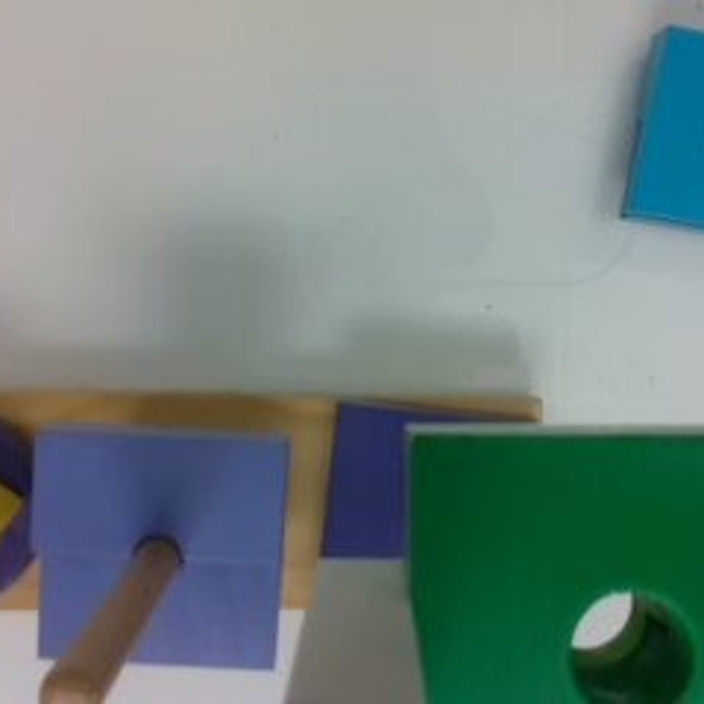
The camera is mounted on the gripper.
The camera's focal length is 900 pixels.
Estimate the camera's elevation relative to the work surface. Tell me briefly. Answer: The camera is at 367 mm.
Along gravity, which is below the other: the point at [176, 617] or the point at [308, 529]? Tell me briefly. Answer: It's the point at [308, 529].
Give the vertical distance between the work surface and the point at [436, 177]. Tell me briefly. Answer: It's 0 mm up.
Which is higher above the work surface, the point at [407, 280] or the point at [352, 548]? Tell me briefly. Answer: It's the point at [352, 548].
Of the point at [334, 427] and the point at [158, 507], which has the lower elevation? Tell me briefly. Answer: It's the point at [334, 427].
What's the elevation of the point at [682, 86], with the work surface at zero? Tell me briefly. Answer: It's 25 mm up.
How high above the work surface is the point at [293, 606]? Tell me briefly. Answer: It's 19 mm up.
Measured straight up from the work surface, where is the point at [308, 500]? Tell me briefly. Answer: It's 21 mm up.
